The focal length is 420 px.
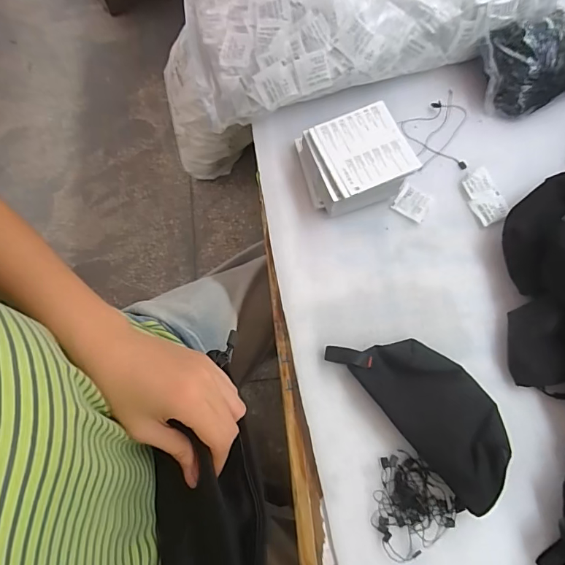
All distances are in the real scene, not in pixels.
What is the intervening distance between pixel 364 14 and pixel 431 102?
0.460 ft

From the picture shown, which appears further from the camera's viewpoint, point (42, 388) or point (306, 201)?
point (306, 201)

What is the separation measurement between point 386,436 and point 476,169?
352 mm

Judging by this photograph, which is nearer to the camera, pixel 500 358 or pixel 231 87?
pixel 500 358

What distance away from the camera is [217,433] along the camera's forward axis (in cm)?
28.2

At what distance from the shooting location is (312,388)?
0.452 meters

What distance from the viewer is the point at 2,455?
0.635 ft

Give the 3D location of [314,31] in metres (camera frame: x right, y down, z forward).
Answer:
(0.039, -0.290, 0.516)

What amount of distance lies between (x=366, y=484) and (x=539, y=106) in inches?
20.54

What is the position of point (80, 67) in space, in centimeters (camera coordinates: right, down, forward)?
(-72.5, -76.5, 160.3)

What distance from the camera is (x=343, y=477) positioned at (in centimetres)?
42.3

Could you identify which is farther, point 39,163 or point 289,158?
point 39,163

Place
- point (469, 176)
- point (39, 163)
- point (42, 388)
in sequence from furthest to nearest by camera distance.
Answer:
point (39, 163)
point (469, 176)
point (42, 388)

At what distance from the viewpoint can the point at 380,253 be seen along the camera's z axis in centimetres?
50.9

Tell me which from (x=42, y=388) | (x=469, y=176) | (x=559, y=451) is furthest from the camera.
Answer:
(x=469, y=176)

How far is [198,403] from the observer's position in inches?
10.78

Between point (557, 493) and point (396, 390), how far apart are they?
0.640 feet

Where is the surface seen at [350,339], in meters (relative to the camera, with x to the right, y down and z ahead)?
(0.077, 0.067, 0.468)

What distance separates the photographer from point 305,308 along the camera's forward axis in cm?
48.4

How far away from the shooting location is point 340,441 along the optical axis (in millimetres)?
435

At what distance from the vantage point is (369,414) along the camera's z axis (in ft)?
1.451

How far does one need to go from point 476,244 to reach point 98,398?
17.61 inches

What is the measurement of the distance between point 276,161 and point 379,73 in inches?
6.63
